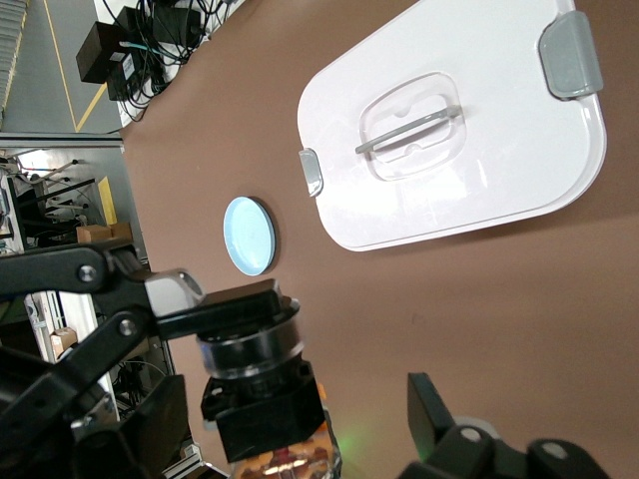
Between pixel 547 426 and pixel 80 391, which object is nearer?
pixel 80 391

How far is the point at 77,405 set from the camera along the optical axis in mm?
109

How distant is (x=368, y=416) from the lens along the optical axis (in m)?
0.752

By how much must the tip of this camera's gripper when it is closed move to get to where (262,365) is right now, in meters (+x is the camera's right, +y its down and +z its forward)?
(-0.005, -0.026, -0.059)

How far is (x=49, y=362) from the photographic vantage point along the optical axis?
11.9cm

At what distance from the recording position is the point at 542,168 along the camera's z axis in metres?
0.336

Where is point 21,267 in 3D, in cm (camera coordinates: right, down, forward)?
(-8.4, 0.8, 10.8)

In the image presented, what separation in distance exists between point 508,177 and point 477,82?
3.71 inches

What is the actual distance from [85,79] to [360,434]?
4.217 ft

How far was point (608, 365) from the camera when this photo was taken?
1.506ft

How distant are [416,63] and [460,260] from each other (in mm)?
290

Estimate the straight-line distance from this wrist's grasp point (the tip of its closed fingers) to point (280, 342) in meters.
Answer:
0.066

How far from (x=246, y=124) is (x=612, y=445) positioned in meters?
0.831

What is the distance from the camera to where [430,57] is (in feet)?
1.276

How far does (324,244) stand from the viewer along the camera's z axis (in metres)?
0.755

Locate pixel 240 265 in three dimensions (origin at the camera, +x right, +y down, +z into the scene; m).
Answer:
(-0.199, 0.061, 0.946)

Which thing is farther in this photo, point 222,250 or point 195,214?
point 195,214

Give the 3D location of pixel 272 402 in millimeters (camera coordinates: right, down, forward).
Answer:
(-14, 44, 106)

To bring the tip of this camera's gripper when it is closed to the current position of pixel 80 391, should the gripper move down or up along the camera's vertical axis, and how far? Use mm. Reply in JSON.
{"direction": "up", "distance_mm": 18}

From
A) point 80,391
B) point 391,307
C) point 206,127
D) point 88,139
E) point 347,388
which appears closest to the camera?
point 80,391

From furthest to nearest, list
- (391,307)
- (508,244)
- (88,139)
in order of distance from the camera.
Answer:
(88,139) > (391,307) > (508,244)

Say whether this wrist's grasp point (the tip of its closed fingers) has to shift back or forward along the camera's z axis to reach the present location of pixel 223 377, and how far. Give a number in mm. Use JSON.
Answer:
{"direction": "back", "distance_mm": 55}

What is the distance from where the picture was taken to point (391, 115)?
1.418ft

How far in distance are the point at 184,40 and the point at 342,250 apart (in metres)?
0.674

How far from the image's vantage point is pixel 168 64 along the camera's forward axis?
102.8 centimetres

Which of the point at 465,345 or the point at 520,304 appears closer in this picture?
the point at 520,304

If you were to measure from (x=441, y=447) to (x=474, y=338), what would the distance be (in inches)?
20.38
